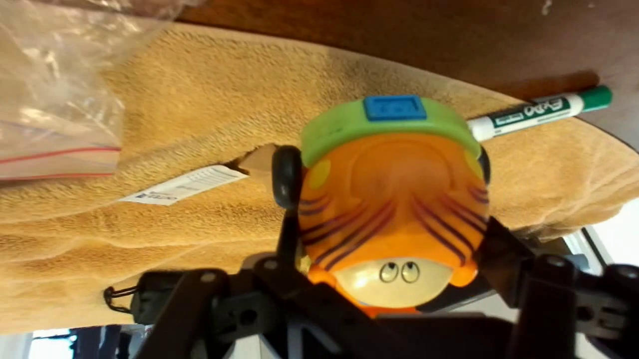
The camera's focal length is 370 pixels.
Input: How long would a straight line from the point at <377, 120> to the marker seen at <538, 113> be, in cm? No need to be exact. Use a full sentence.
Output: The Euclidean distance from the point at <377, 120> to the marker seen at <538, 113> measures 21cm.
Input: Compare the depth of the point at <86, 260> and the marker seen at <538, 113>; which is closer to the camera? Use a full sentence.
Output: Between the point at <86, 260> and the marker seen at <538, 113>, the one closer to the camera is the marker seen at <538, 113>.
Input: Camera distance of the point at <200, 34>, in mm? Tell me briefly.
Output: Measured from the camera, the point at <200, 34> is 190mm away.
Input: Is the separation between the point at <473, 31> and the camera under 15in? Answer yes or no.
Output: yes
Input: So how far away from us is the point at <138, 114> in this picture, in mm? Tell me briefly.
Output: The point at <138, 114> is at a depth of 221mm.
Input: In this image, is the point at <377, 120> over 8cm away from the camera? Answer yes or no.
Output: yes
